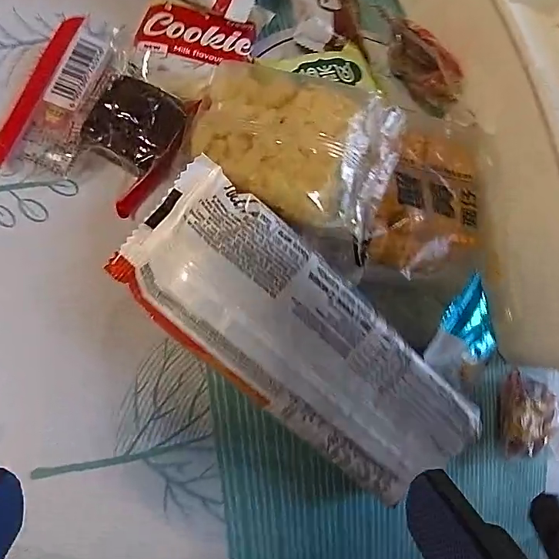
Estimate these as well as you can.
The white bin at <552, 112> would end up on which side, right or left, if the picture were turned through 180°?
Answer:
left
If you were moving the dark cookie pack instead, would you move it right or left, as the camera sees it, to put it dead centre?
Answer:
right
After the wrist spins the camera half a turn around its viewing axis, where would the dark cookie pack be relative to the puffed rice bar: left or right?
Answer:
right
For a viewer looking at a mirror reflection of this photo, which item sits on the right-hand side, the puffed rice bar or the small nut packet at <529, 413>?
Answer:
the puffed rice bar
After the wrist spins the camera 180 degrees about its viewing axis, where does the white bin at <552, 112> appear, left or right?
Answer:
left
